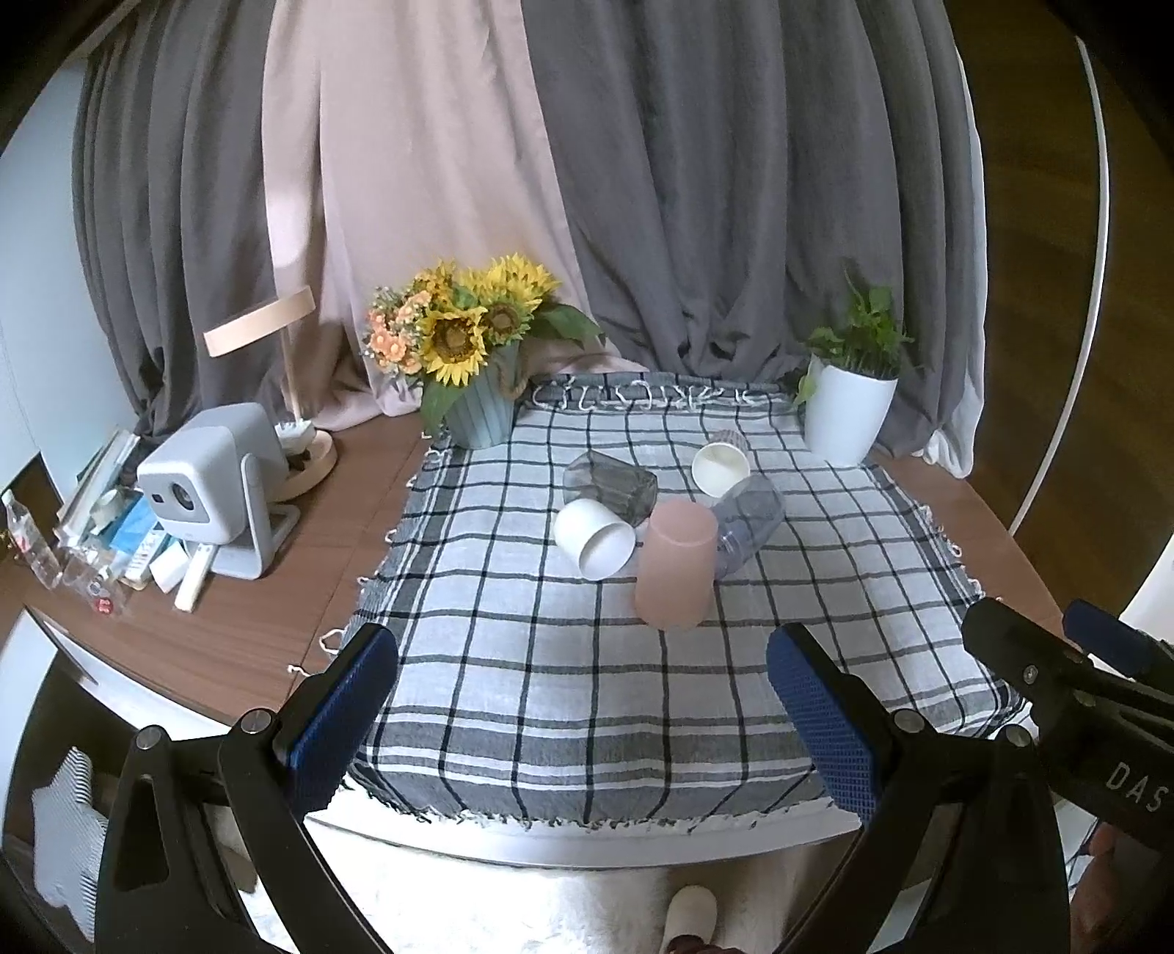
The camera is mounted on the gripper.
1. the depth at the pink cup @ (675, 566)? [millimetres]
About 356 mm.
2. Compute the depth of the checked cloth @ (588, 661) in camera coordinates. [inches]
Roughly 14.9 in.
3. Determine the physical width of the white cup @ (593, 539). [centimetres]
Just about 6.0 cm.
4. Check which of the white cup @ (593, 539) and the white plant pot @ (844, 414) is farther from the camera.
It would be the white plant pot.
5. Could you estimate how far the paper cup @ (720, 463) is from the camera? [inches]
Depth: 21.0 in.
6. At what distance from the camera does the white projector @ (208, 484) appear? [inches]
About 14.1 in from the camera.
